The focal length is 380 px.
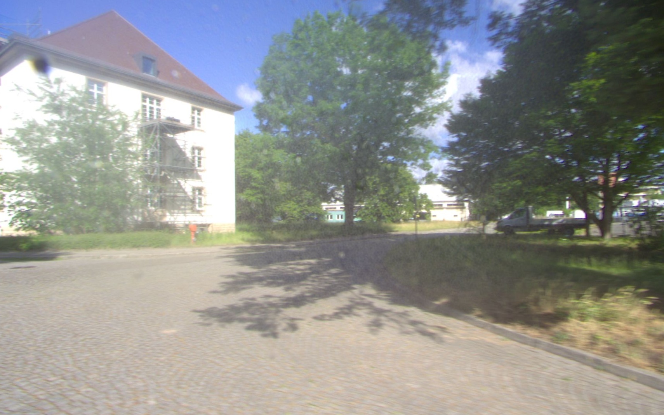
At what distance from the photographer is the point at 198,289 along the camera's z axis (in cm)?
807

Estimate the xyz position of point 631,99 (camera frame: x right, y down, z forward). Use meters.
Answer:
(3.21, -1.12, 4.15)

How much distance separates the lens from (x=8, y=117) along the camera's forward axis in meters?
26.6

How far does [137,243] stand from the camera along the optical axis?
61.6 ft

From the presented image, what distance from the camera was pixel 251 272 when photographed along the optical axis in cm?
1063

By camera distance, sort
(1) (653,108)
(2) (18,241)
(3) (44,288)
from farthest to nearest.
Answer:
(2) (18,241) → (3) (44,288) → (1) (653,108)

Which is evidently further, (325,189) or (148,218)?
(325,189)

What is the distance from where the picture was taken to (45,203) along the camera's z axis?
20206mm

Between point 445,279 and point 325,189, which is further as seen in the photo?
point 325,189

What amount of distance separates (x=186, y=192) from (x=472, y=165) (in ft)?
78.9

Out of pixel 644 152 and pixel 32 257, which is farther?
pixel 32 257

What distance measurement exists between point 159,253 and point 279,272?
9.33 meters

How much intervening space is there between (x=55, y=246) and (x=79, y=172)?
494cm

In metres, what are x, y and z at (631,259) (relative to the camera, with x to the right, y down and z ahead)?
(9.50, 1.60, 12.12)

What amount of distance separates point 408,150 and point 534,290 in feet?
92.2

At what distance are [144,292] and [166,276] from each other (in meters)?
2.36

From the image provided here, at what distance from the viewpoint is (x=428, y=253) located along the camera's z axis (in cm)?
1305

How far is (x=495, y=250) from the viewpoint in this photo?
13.4 meters

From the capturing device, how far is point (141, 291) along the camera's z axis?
7.94 m

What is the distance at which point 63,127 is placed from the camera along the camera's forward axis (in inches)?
833

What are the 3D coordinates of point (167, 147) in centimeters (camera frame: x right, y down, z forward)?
(-1376, -481, 3205)

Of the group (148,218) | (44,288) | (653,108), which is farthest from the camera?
(148,218)

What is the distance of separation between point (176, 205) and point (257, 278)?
25.5 meters
